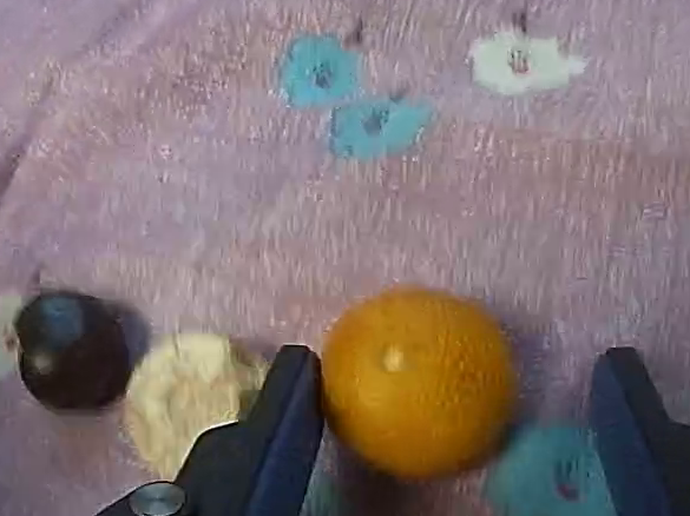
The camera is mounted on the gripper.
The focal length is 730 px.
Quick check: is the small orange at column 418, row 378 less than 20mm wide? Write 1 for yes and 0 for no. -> 0
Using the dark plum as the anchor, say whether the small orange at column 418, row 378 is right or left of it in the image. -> Right.
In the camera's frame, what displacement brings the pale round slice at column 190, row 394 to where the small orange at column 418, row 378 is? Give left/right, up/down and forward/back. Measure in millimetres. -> Right 41mm, up 9mm, back 15mm.
